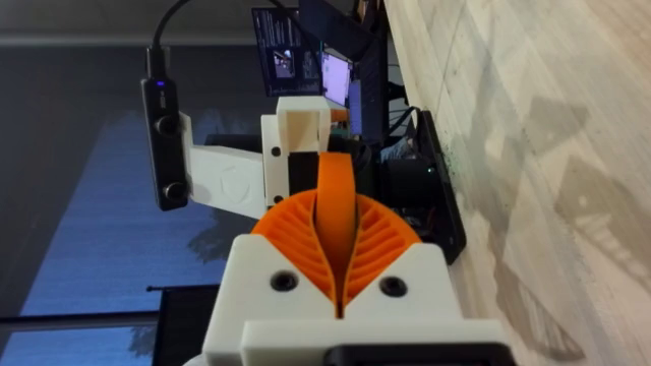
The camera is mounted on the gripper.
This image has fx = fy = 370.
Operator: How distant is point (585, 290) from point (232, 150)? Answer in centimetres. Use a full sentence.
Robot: The real-world distance between point (232, 150) and point (585, 290) is approximately 28.3 cm.
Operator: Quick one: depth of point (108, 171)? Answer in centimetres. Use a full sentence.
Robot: Point (108, 171) is at a depth of 218.2 cm.
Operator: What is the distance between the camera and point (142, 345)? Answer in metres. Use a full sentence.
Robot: Seen from the camera, point (142, 345) lies at a depth of 1.790 m.
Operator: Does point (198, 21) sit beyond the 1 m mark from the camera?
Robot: Yes.
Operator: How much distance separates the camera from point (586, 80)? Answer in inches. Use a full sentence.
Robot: Point (586, 80) lies at roughly 8.4 in from the camera.
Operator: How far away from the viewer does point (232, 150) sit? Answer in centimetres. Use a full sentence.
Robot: The range from the camera to point (232, 150) is 33.8 cm.
